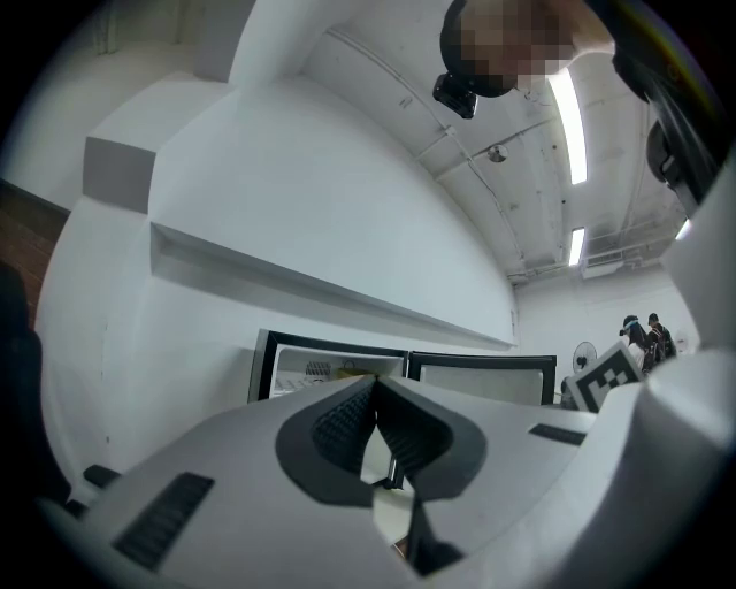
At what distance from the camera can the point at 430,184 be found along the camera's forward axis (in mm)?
1652

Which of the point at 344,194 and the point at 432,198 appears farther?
the point at 432,198

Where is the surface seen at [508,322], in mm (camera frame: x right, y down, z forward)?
(2649, 575, 2784)

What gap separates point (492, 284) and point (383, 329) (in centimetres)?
225.9

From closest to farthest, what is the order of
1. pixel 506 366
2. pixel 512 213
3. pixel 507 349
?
pixel 506 366
pixel 512 213
pixel 507 349

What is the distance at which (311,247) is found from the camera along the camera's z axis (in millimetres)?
710

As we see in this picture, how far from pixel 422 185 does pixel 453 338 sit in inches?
62.00

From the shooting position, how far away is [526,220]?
2174 millimetres

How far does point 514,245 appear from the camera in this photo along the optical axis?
99.29 inches

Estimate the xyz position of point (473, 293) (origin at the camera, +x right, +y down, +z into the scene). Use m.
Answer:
(1.153, 0.014, 1.781)

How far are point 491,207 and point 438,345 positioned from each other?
6.601 feet

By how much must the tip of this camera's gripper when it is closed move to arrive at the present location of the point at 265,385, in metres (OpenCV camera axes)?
(-0.219, 0.134, 0.182)

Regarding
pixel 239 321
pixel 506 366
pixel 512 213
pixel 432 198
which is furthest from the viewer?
pixel 512 213

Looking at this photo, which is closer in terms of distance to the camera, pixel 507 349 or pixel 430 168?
pixel 430 168

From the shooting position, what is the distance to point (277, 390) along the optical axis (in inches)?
14.12

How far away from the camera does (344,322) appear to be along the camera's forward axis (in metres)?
0.947

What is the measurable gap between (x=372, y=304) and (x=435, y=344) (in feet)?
2.713

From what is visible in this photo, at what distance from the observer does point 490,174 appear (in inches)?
66.49

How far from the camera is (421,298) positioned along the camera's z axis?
1.138m

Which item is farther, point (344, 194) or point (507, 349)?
point (507, 349)

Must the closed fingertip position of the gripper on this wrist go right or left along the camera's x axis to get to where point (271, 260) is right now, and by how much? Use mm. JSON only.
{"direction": "left", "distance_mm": 380}

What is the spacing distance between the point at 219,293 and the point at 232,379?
0.350 metres

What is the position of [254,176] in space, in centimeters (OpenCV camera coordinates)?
(-49.5, -49.9, 58.0)

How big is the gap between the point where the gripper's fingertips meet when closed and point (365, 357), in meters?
0.369

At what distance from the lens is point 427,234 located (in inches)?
53.34

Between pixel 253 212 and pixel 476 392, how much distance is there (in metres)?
0.972

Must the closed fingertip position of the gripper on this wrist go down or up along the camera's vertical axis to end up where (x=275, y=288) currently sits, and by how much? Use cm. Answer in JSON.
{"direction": "up", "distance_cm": 7.4}
